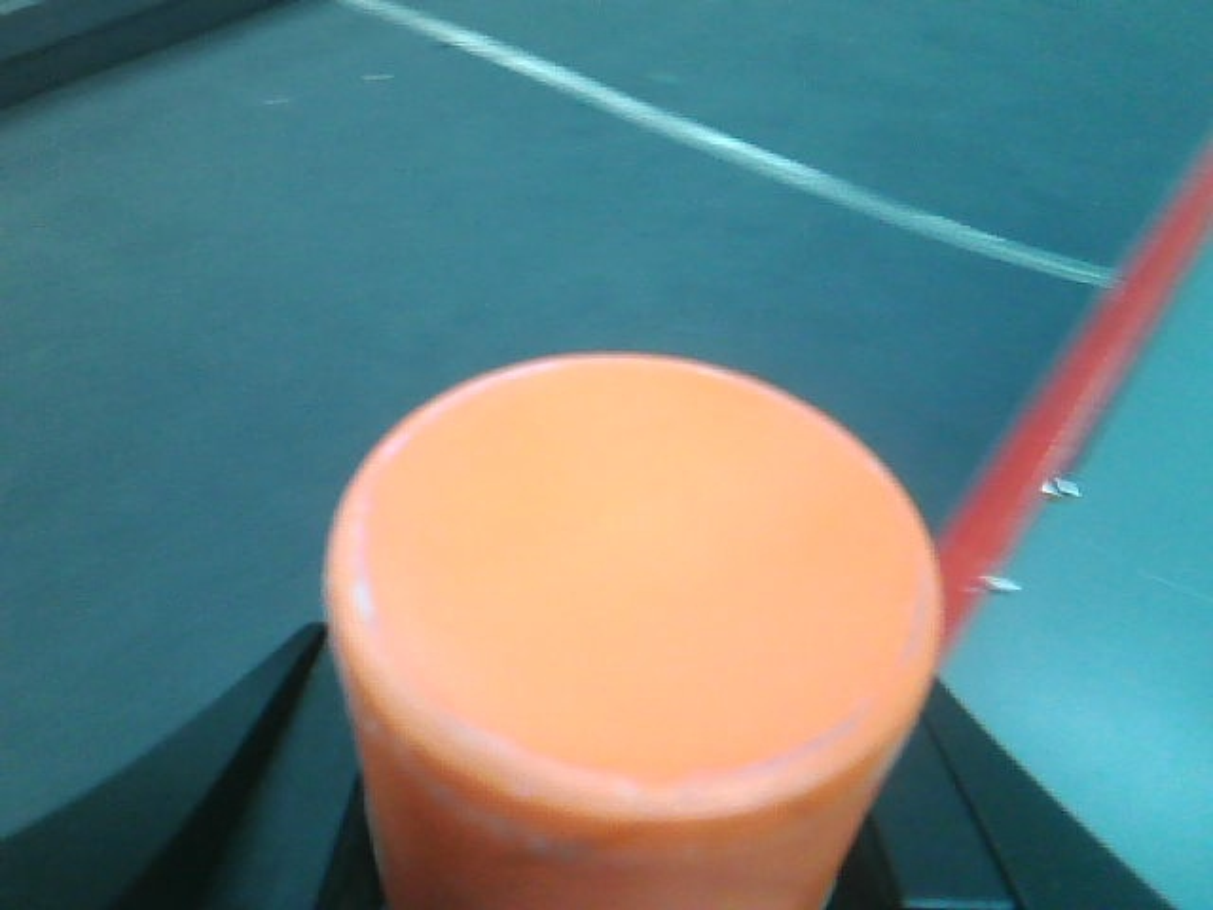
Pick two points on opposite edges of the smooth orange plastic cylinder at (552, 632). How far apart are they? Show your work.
Actual size ≈ 4.9 cm
Opposite edges: (330, 632), (941, 632)
Size in pixels = 941 - 330 = 611 px
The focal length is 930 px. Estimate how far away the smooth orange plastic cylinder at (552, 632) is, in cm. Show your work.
Depth = focal length * actual size / size in pixels = 930 * 4.9 / 611 = 7.5 cm
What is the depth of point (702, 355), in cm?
63.2
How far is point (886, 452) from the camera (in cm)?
56.8
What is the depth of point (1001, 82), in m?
0.903
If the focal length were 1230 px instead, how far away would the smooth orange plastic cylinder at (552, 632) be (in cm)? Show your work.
Depth = focal length * actual size / size in pixels = 1230 * 4.9 / 611 = 9.9 cm
